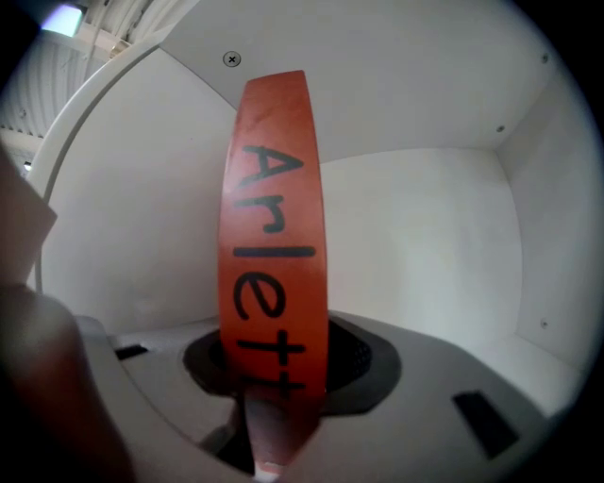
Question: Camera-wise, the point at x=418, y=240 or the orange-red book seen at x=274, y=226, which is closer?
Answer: the orange-red book seen at x=274, y=226

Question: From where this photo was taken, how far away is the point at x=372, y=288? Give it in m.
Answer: 0.16 m

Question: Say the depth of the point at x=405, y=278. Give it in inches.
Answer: 6 in

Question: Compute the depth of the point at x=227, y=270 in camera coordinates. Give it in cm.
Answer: 6 cm

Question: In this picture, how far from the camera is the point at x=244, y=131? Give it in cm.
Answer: 6 cm

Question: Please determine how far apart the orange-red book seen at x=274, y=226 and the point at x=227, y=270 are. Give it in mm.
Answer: 26 mm

